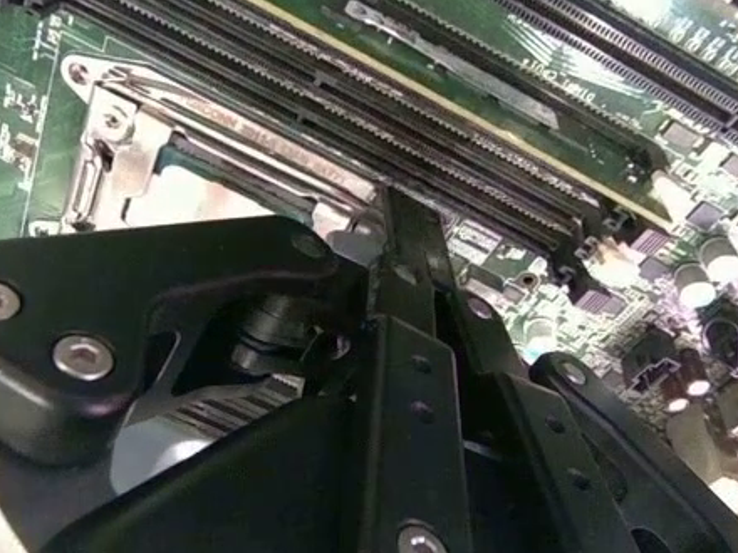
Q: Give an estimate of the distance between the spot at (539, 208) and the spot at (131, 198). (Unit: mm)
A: Estimated: 106 mm.
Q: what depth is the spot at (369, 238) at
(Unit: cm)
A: 13.6 cm from the camera.
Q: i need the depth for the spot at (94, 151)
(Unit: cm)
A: 16.9 cm or so.
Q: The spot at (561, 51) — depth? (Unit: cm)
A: The depth is 14.3 cm.
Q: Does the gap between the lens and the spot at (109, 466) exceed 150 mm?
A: No
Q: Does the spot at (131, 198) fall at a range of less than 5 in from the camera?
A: No
